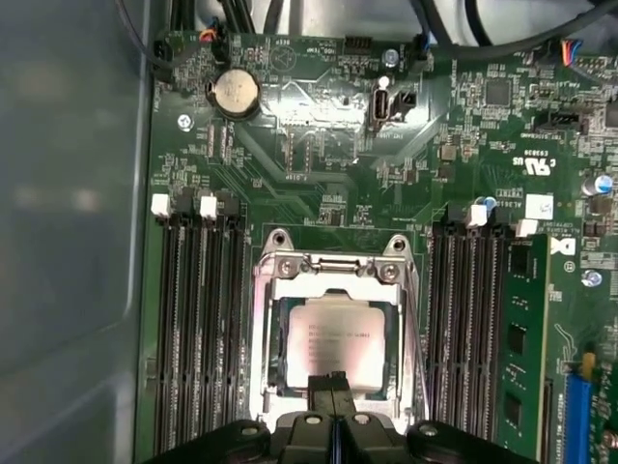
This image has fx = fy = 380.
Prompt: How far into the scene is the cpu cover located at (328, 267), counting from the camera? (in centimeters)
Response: It's 17.3 cm away.

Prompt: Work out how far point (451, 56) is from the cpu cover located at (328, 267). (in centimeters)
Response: That's roughly 11.5 cm.

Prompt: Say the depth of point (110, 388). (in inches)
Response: Its depth is about 6.3 in.

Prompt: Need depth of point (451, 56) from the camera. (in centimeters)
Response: 18.0 cm, roughly.

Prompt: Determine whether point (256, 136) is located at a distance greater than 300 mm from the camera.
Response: No

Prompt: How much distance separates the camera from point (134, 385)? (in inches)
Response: Approximately 7.0 in.

